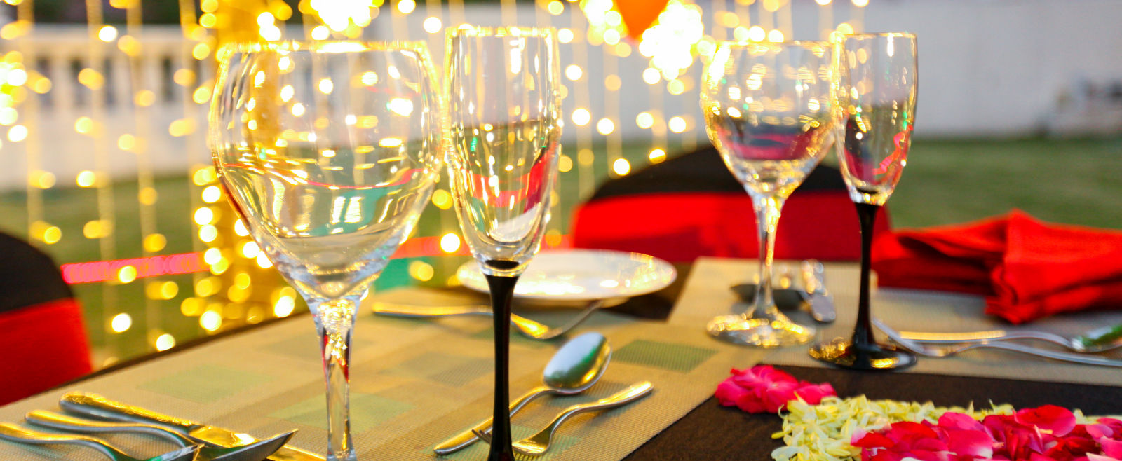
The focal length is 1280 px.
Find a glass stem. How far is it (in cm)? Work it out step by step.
Position in the image: (865, 270)
Endpoints: (862, 347), (867, 203)
Span in pixels = √((867 - 862)² + (347 - 203)²) = 144 px
Real span ≈ 9.8 cm
Depth = focal length × real span / span in pixels = 1280 × 9.8 / 144 = 87.1 cm
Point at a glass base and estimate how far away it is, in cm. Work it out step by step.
Position in the image: (759, 331)
Endpoints: (706, 326), (813, 337)
Span in pixels = √((813 - 706)² + (337 - 326)²) = 108 px
Real span ≈ 7.8 cm
Depth = focal length × real span / span in pixels = 1280 × 7.8 / 108 = 92.4 cm
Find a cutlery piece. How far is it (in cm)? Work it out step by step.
Position in the image: (486, 311)
Endpoints: (374, 309), (600, 306)
Span in pixels = √((600 - 374)² + (309 - 306)²) = 226 px
Real span ≈ 17.3 cm
Depth = focal length × real span / span in pixels = 1280 × 17.3 / 226 = 98.0 cm
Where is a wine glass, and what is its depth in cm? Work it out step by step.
Position in the image: (871, 167)
Endpoints: (864, 369), (878, 36)
Span in pixels = √((878 - 864)² + (369 - 36)²) = 333 px
Real span ≈ 22.2 cm
Depth = focal length × real span / span in pixels = 1280 × 22.2 / 333 = 85.3 cm
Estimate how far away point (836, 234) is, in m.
1.548
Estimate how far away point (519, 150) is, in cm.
64.8
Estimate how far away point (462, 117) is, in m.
0.647
